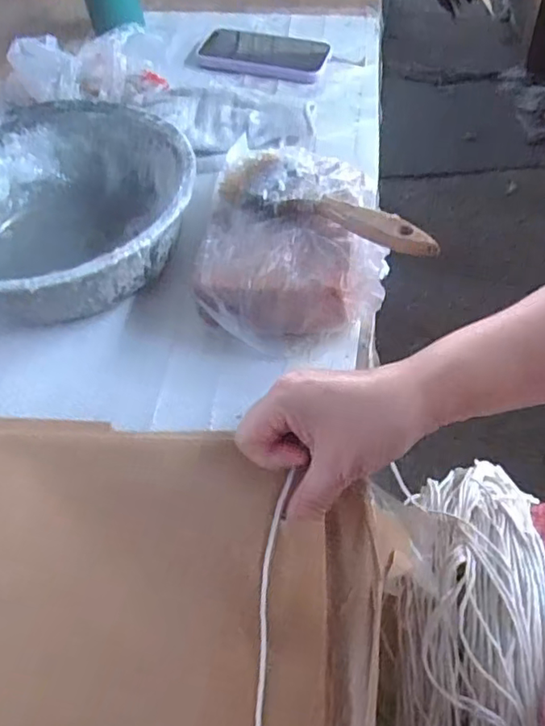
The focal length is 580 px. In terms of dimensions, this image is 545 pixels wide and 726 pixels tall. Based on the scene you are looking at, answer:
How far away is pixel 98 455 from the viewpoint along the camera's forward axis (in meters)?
0.345

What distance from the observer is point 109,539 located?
1.077ft

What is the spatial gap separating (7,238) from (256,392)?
26.7cm

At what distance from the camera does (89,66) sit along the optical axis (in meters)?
0.616

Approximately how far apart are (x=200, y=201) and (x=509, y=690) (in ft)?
1.502

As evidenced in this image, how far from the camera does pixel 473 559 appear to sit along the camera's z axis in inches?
15.09

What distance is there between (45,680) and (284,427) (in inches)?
6.60

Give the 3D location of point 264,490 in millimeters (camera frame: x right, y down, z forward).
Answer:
(-3, 70, 328)

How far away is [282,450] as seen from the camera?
329 mm

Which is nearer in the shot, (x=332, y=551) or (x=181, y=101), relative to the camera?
(x=332, y=551)

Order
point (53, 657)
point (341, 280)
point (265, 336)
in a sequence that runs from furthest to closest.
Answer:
point (265, 336)
point (341, 280)
point (53, 657)

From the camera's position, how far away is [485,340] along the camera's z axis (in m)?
0.324

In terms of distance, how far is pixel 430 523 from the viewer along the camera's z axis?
1.402ft

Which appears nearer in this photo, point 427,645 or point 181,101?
point 427,645

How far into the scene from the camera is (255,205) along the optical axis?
1.433ft

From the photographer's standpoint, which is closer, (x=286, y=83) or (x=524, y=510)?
(x=524, y=510)

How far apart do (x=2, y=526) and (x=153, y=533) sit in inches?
3.27

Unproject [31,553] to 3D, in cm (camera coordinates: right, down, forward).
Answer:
(-12.7, 10.1, 32.9)

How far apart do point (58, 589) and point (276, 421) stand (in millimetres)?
142

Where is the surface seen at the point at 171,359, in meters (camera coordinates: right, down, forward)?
(-0.072, -0.003, 0.435)

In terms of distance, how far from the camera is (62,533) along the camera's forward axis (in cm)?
33.2

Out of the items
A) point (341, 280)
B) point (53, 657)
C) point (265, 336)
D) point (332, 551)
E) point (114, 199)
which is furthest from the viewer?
point (114, 199)

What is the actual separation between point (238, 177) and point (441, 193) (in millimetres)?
1243
